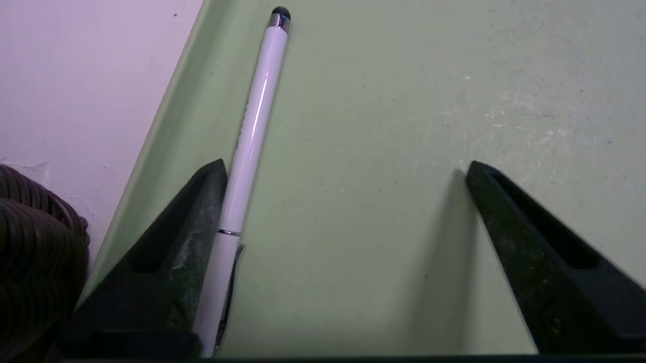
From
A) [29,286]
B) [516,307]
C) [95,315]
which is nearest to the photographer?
[95,315]

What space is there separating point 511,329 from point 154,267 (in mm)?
121

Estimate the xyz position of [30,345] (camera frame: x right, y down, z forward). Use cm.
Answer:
(-8.4, 4.6, 9.3)

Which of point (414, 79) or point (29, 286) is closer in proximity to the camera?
point (29, 286)

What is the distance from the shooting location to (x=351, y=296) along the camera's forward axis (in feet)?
0.398

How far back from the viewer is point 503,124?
5.01 inches

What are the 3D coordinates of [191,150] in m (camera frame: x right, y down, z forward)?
(-0.052, -0.013, 0.130)

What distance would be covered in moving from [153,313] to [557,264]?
8.8 cm

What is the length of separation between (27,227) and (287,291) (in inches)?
3.16

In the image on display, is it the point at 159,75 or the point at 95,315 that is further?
the point at 159,75

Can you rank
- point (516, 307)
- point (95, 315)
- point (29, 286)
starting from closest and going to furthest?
point (95, 315)
point (29, 286)
point (516, 307)

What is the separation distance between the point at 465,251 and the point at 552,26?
99mm

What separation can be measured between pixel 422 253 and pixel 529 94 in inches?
3.01

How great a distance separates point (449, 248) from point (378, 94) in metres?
0.066

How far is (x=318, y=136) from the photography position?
12.9 centimetres

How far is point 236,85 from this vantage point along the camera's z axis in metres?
0.133

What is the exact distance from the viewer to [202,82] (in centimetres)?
13.3

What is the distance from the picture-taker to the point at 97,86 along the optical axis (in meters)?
0.139

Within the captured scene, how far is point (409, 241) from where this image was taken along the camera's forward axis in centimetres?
12.3

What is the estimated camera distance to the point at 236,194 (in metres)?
0.123

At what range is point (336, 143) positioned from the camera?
128 mm

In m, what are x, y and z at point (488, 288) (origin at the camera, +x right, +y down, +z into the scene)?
(0.062, 0.039, 0.120)
